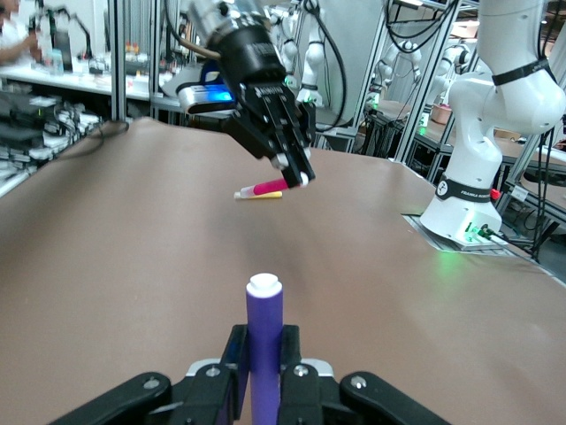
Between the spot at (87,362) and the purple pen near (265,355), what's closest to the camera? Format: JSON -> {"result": "purple pen near (265,355)"}
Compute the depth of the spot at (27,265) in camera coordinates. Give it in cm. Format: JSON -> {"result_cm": 50.3}
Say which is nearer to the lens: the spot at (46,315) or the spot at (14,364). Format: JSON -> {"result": "spot at (14,364)"}
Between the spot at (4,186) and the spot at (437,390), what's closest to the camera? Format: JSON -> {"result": "spot at (437,390)"}
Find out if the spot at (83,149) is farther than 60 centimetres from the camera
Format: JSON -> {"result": true}
